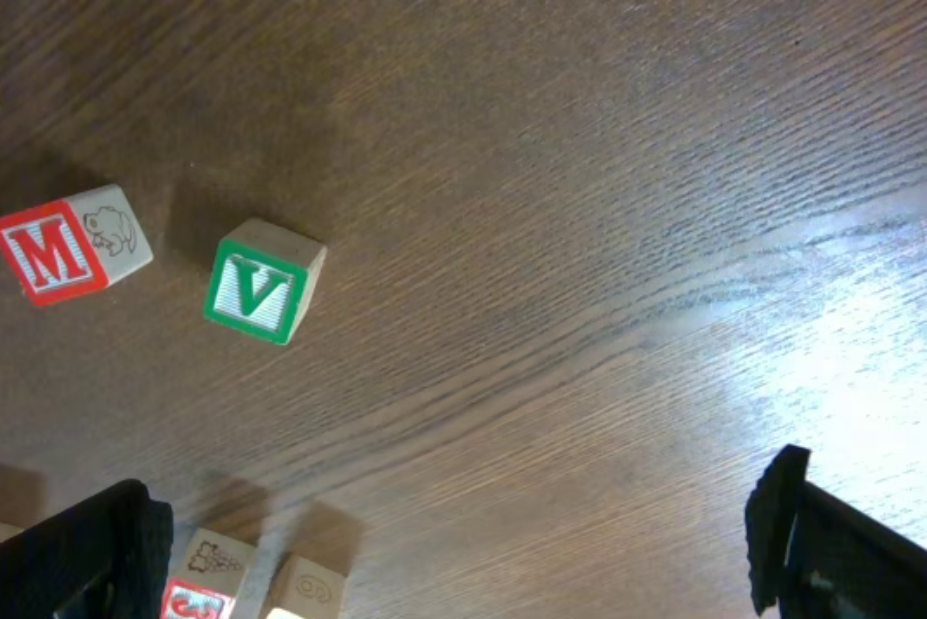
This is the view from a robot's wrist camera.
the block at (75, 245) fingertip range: 15 centimeters
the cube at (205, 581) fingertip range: 20 centimeters
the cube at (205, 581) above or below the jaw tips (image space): below
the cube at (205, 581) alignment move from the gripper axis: 10 centimeters to the left, 14 centimeters down
